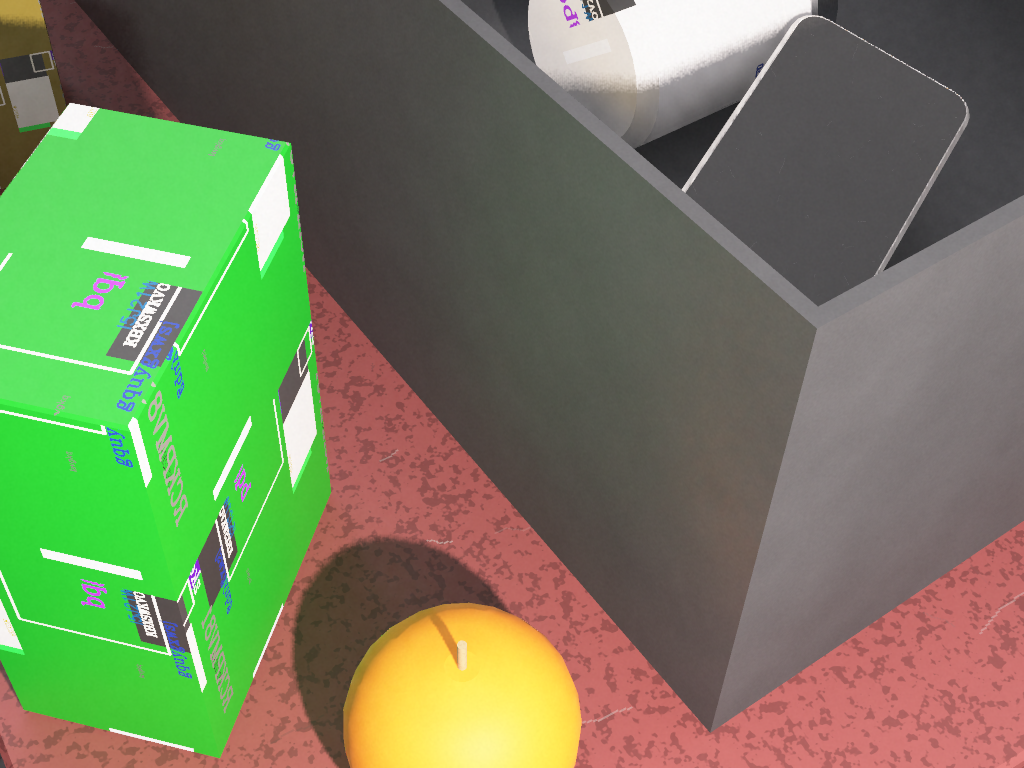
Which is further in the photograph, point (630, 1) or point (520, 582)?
point (630, 1)

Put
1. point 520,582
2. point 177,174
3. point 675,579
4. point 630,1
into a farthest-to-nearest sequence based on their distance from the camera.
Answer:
point 630,1, point 520,582, point 675,579, point 177,174

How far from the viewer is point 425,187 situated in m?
0.421

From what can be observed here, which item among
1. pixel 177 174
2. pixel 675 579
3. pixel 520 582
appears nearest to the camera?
pixel 177 174

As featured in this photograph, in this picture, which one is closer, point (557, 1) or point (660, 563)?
point (660, 563)

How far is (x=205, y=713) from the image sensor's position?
389mm

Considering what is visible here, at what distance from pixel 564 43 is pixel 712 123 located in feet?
0.251

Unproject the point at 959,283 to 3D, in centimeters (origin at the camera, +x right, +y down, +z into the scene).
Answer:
(9.9, -2.2, 31.8)

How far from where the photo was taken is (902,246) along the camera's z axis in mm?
554

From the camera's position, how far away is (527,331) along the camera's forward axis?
0.405 meters

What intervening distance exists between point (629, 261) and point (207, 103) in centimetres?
27.3

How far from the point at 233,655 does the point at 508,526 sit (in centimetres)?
10.4

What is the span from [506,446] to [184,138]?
0.483 ft

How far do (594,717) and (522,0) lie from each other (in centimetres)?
36.3

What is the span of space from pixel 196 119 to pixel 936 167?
0.290 metres

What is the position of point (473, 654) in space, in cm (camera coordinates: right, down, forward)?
(-1.0, 6.9, 36.6)

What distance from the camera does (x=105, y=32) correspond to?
635 millimetres

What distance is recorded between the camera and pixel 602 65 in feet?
1.807

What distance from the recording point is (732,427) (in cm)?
33.4

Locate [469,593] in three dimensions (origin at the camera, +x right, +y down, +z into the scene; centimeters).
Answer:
(-1.3, 6.5, 44.7)

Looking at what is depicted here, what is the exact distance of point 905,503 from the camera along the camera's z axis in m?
0.391

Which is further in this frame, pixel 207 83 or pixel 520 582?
pixel 207 83

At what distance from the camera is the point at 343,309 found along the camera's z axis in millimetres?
527
